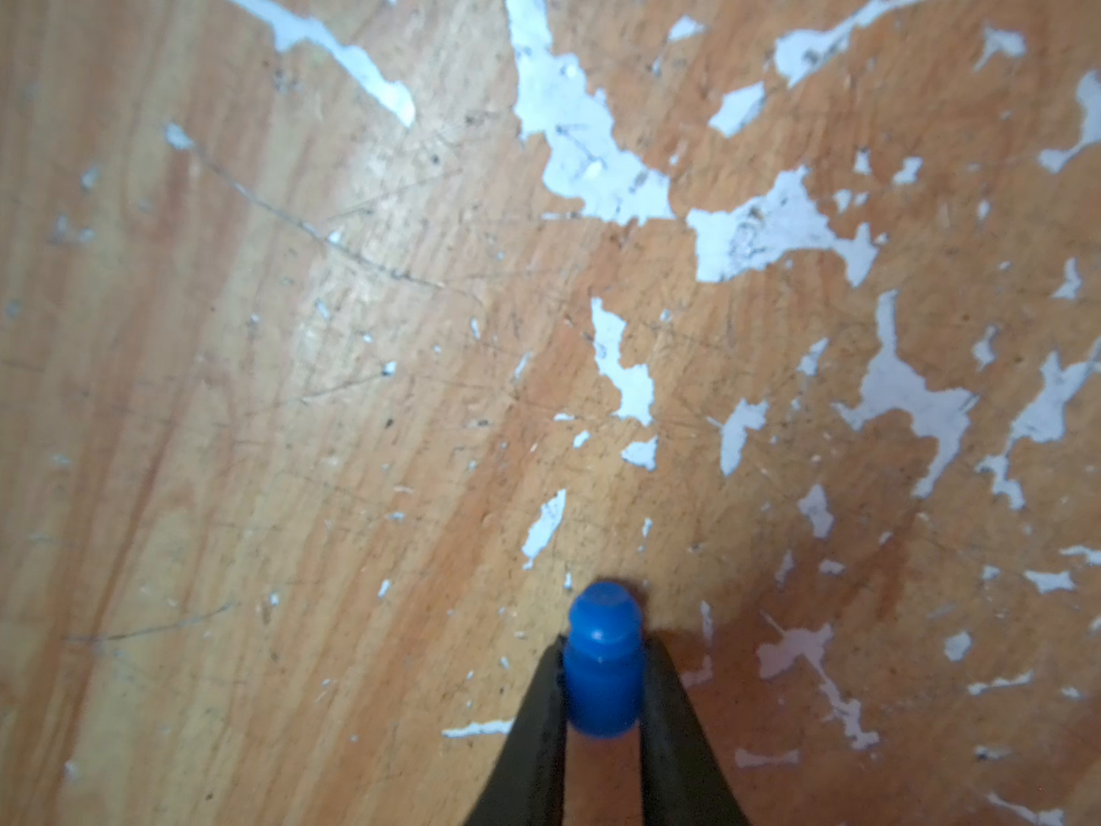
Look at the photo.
[request] Confirm or deny: the blue stopper is wider than 3 centimeters.
[reply] No.
[request] Depth reading at the blue stopper?
[reply] About 8.3 centimeters.
